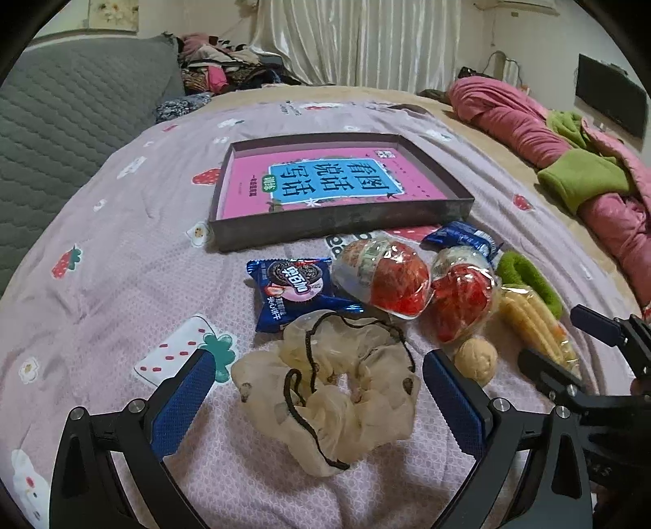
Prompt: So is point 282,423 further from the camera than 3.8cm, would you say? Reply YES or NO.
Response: YES

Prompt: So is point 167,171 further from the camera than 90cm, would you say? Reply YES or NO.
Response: NO

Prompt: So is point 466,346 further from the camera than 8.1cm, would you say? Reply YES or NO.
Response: YES

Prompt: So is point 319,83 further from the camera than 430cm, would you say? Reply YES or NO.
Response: NO

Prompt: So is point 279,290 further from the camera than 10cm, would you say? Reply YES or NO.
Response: YES

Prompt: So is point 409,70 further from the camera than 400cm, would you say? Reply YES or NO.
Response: NO

